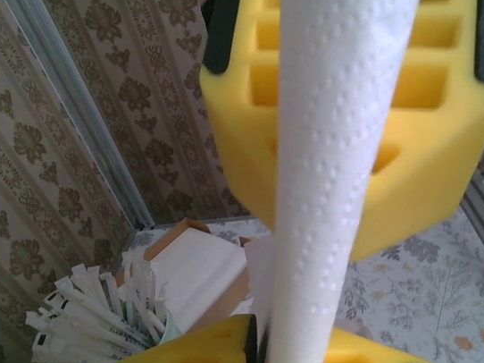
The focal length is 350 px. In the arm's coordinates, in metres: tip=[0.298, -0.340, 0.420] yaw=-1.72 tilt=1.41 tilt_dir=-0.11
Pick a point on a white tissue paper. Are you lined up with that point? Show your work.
White tissue paper: pixel (330, 168)
Going straight down, the gripper lands: below the image
Gap right in the image ≈ 0.021 m
Gap up in the image ≈ -0.022 m, ignoring height (the point only appears above the landing spot because of the viewpoint)
Image right, in the arm's axes = (cos(yaw), sin(yaw)) = (cos(-1.72), sin(-1.72)) = (-0.149, -0.989)
Image up, in the arm's axes = (-sin(yaw), cos(yaw)) = (0.989, -0.149)
Move = gap right · image right + gap up · image up = 0.021 · (-0.149, -0.989) + (-0.022) · (0.989, -0.149) = (-0.025, -0.017) m
Goal = tip + move = (0.298, -0.340) + (-0.025, -0.017) = (0.273, -0.357) m
Distance to move = √((-0.025)² + (-0.017)²) = 0.030 m
Lined up (within 0.02 m)? 0.030 ≥ 0.02, so no
